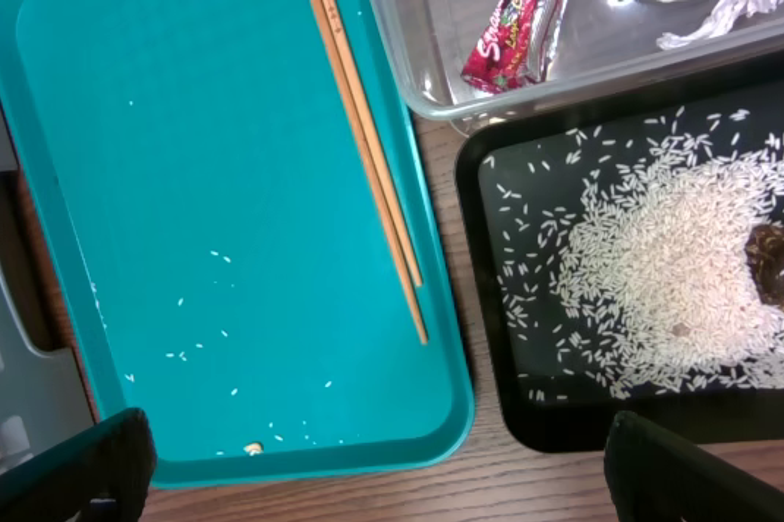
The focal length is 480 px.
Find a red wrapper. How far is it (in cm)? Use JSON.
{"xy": [519, 35], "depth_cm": 25.8}
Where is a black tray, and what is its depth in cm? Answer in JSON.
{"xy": [714, 415], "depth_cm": 26.8}
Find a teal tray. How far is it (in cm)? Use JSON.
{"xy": [170, 100], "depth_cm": 33.9}
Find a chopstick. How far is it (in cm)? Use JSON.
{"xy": [386, 214], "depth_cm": 30.5}
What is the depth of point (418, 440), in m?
0.326
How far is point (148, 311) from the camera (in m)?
0.373
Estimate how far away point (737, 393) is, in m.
0.267
